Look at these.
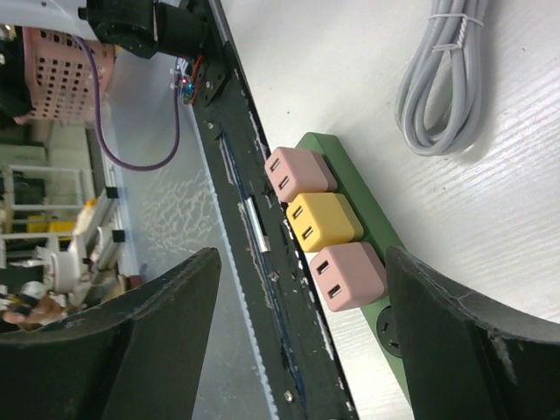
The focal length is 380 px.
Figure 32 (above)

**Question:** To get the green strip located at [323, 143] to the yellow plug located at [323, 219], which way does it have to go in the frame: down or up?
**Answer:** down

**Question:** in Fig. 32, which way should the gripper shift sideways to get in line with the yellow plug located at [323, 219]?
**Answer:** right

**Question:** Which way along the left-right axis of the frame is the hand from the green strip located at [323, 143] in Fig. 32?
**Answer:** left

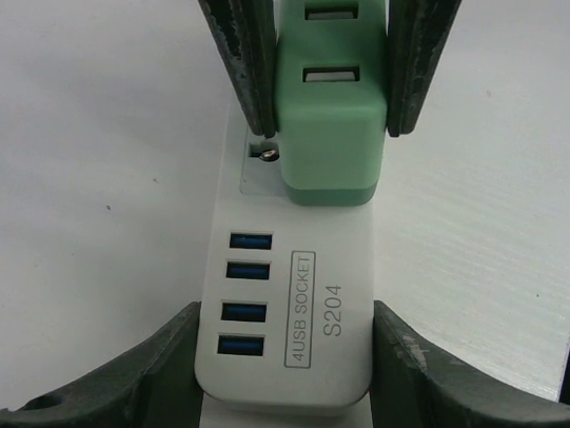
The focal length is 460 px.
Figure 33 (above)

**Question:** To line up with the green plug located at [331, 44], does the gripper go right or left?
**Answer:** right

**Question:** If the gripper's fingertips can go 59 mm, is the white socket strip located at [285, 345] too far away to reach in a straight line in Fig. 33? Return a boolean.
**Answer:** false

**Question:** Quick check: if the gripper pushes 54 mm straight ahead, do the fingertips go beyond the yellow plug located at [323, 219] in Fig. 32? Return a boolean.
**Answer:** false

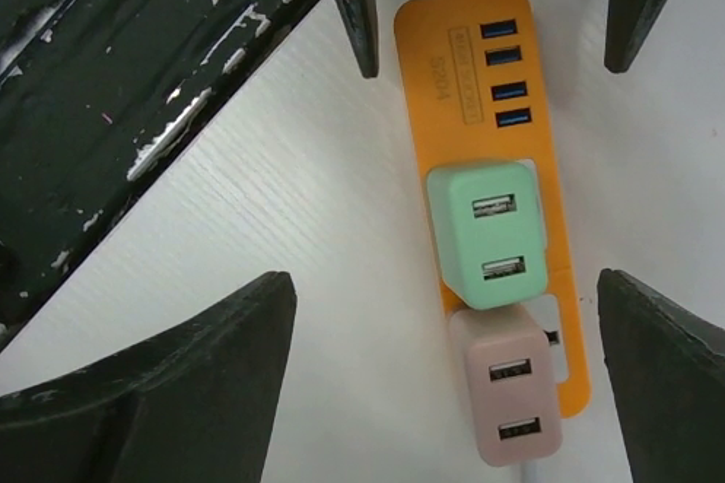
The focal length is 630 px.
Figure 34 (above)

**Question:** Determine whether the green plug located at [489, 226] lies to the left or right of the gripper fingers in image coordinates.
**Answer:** right

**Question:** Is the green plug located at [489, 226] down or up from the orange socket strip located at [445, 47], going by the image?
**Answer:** down

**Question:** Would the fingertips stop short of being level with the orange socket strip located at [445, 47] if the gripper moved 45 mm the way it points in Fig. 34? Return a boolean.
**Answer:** true

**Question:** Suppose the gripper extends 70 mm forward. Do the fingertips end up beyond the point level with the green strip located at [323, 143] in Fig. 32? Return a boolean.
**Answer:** false

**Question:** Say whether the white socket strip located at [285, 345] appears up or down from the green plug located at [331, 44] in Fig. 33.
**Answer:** down

